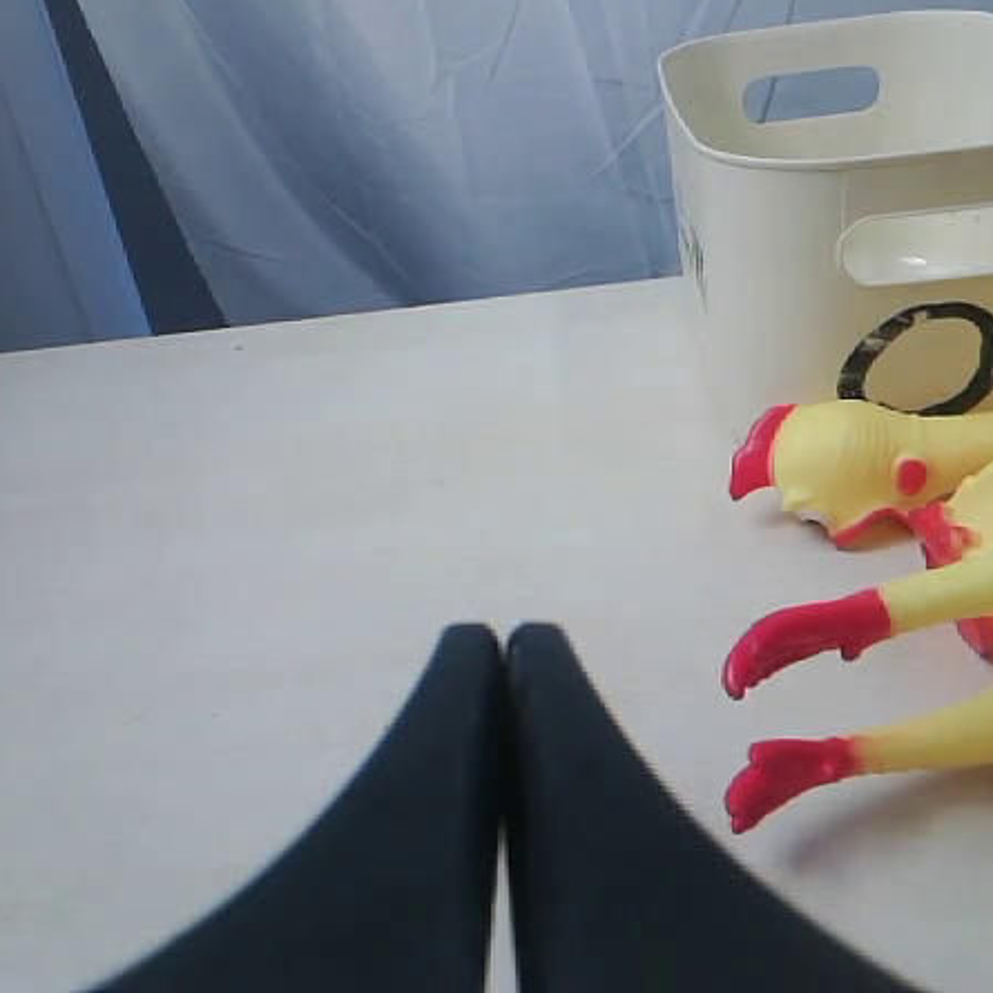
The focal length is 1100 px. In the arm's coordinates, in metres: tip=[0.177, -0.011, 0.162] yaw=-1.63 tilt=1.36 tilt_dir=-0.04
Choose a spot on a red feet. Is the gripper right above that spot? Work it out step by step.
Red feet: pixel (802, 639)
Where the gripper would land: below the image
Error right in the image ≈ 0.067 m
Error up in the image ≈ 0.126 m
Image right, in the arm's axes = (cos(yaw), sin(yaw)) = (cos(-1.63), sin(-1.63)) = (-0.059, -0.998)
Image up, in the arm's axes = (-sin(yaw), cos(yaw)) = (0.998, -0.059)
Move = error right * image right + error up * image up = 0.067 * (-0.059, -0.998) + 0.126 * (0.998, -0.059) = (0.122, -0.074) m
Goal = tip + move = (0.177, -0.011) + (0.122, -0.074) = (0.299, -0.085) m
Length of the move = sqrt(0.122^2 + (-0.074)^2) = 0.143 m
Lined up (within 0.02 m)? 0.143 >= 0.02, so no
